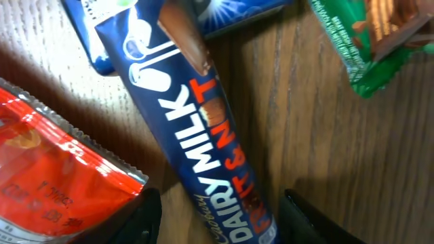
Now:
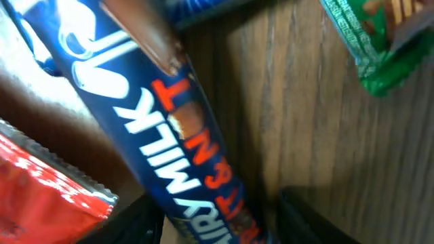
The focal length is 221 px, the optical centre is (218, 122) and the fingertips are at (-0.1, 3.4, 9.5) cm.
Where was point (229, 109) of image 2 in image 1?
[241, 108]
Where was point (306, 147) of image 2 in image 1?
[306, 141]
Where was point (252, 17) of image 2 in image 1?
[263, 31]
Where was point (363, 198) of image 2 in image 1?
[354, 188]
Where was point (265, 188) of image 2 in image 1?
[270, 176]
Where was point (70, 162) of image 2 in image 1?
[107, 148]
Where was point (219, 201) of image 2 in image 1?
[234, 180]
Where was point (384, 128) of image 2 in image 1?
[372, 126]
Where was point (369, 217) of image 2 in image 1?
[360, 205]
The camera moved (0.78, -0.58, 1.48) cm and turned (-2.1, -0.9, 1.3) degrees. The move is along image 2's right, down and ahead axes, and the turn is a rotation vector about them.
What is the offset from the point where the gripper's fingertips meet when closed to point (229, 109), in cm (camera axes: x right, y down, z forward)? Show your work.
Match in image 1: (241, 108)
Lens distortion: small
Without the rotation = (241, 108) rotated by (2.1, 0.9, -1.3) degrees = (244, 99)
Disparity in x = 244 − 229 = 15 px
Pixels from centre = 244 − 218 = 26 px
Depth = (focal length × move right − pixels from centre × move ahead) ÷ disparity = (221 × 0.78 − 26 × 1.48) ÷ 15 = (172.38 − 38.48) ÷ 15 = 133.9 ÷ 15 = 8.9 cm
Right of the camera = (x − centre x) × depth ÷ focal length = (229 − 218) × 8.9 ÷ 221 = 0.4 cm
Down from the camera = (y − centre y) × depth ÷ focal length = (109 − 122) × 8.9 ÷ 221 = -0.5 cm
Offset = (right, down, depth) − fingertips = (0.4, -0.5, 8.9) − (-0.1, 3.4, 9.5) = (0.5, -3.9, -0.6) cm
Between the fingers? no
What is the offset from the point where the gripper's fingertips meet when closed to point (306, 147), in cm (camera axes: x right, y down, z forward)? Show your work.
Match in image 1: (306, 141)
Lens distortion: small
Without the rotation = (306, 141) rotated by (2.1, 0.9, -1.3) degrees = (310, 131)
Disparity in y = 131 − 147 = -16 px
Pixels from centre = 131 − 122 = 9 px
Depth = (focal length × move down − pixels from centre × move ahead) ÷ disparity = (221 × (-0.58) − 9 × 1.48) ÷ (-16) = (-128.18 − 13.32) ÷ (-16) = -141.5 ÷ (-16) = 8.8 cm
Right of the camera = (x − centre x) × depth ÷ focal length = (306 − 218) × 8.8 ÷ 221 = 3.5 cm
Down from the camera = (y − centre y) × depth ÷ focal length = (147 − 122) × 8.8 ÷ 221 = 1.0 cm
Offset = (right, down, depth) − fingertips = (3.5, 1.0, 8.8) − (-0.1, 3.4, 9.5) = (3.6, -2.4, -0.7) cm
Between the fingers? no
